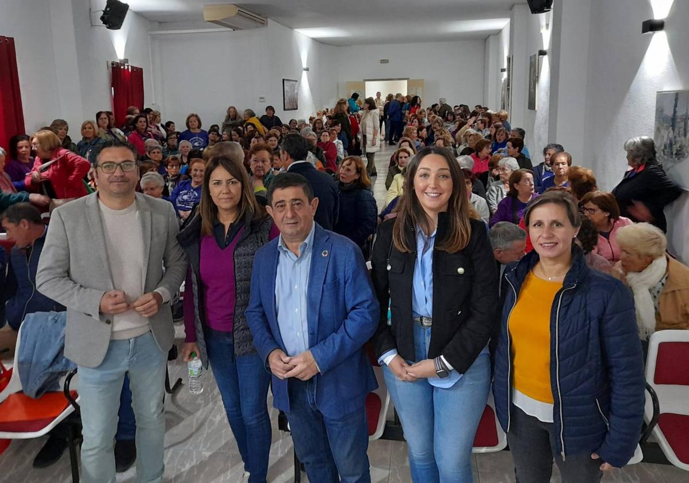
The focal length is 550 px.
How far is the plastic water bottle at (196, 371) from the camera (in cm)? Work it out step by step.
Opposite edges: (194, 352), (195, 394)
Real size ~ 27.3 cm
Size in pixels = sqrt((195 - 194)**2 + (394 - 352)**2) = 42 px
Depth = focal length * real size / size in pixels = 550 * 27.3 / 42 = 357.5 cm
